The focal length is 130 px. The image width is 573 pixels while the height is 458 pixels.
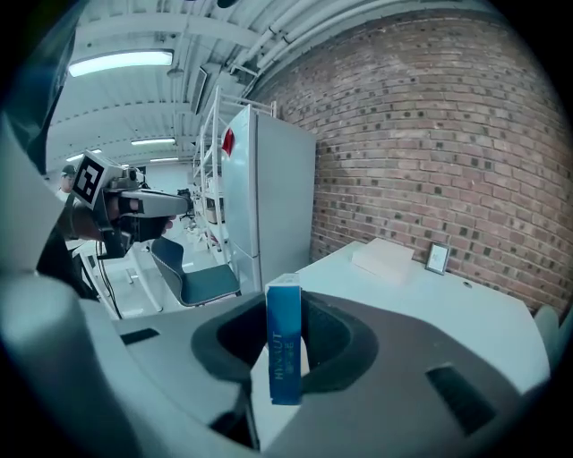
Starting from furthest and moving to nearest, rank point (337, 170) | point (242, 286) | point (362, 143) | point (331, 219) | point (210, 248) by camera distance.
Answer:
point (210, 248)
point (242, 286)
point (331, 219)
point (337, 170)
point (362, 143)

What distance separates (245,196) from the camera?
703 mm

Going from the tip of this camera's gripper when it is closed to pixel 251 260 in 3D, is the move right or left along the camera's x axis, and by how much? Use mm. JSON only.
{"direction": "left", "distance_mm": 203}

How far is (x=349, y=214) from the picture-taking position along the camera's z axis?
87.7cm

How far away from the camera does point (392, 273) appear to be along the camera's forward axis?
0.449 m

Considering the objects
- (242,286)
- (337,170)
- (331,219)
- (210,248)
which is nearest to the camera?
(337,170)

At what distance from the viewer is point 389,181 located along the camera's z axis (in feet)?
2.101

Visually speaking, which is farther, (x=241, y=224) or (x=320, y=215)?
(x=320, y=215)

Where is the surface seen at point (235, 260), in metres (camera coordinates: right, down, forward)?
(-0.415, 0.278, 1.069)

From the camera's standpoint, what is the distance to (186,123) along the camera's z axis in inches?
94.13

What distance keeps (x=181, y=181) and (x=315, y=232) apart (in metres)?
5.313

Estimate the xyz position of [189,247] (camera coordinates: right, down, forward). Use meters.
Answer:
(-1.809, 0.374, 2.211)

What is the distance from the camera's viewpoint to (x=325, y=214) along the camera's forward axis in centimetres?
103.3

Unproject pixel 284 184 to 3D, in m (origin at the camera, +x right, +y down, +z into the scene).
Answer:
(-0.010, -0.262, 0.807)

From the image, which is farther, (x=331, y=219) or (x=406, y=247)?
(x=331, y=219)

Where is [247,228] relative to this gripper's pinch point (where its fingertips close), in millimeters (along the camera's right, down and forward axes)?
(-211, -47, 647)

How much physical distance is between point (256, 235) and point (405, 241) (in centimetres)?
86.3

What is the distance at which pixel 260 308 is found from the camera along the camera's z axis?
0.279 feet

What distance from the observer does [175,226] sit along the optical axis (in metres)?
3.187

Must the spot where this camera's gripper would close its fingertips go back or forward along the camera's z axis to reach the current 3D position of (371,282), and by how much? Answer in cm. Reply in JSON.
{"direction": "forward", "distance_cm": 37.3}

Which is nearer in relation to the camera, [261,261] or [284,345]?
[284,345]

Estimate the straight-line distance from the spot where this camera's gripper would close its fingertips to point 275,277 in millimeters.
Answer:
899

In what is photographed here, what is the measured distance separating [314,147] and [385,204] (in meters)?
0.624

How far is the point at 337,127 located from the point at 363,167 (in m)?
0.362

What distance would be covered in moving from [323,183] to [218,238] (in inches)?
43.24

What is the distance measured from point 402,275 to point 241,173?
35.48 inches

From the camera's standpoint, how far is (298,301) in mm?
86
